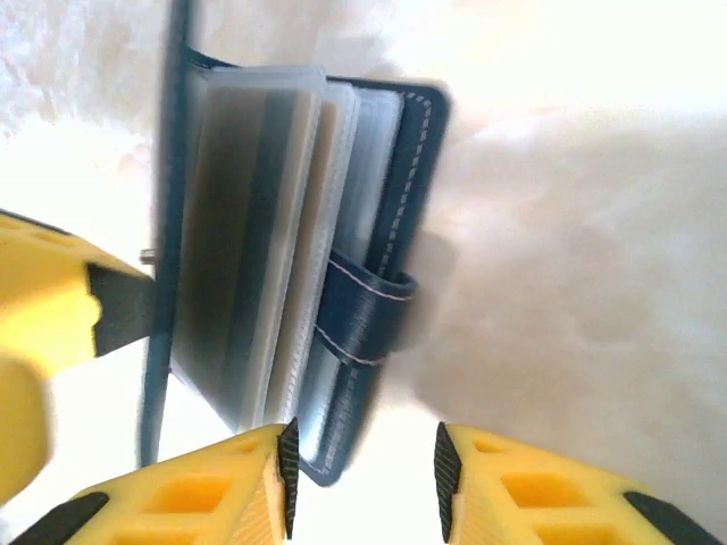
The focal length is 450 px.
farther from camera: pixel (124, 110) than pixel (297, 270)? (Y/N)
Y
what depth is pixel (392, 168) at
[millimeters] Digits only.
104
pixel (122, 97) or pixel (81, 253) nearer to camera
pixel (81, 253)
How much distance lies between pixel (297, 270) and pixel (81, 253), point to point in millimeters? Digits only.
55
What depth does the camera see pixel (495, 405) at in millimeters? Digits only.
96
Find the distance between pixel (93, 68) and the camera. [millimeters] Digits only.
204
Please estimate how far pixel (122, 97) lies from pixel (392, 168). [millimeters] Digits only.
148
